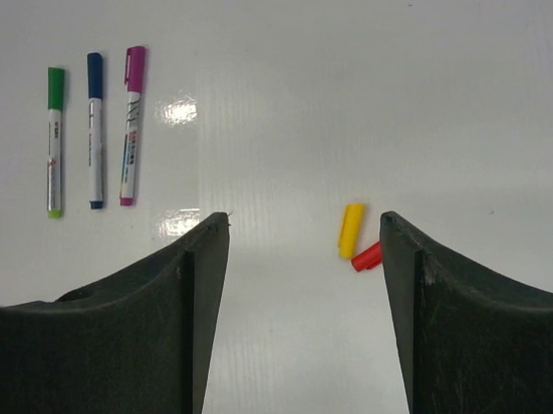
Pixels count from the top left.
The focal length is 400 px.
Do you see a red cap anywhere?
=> yes
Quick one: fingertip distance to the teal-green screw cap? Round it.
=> This photo doesn't show any teal-green screw cap.
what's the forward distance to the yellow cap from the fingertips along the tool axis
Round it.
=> 7 cm
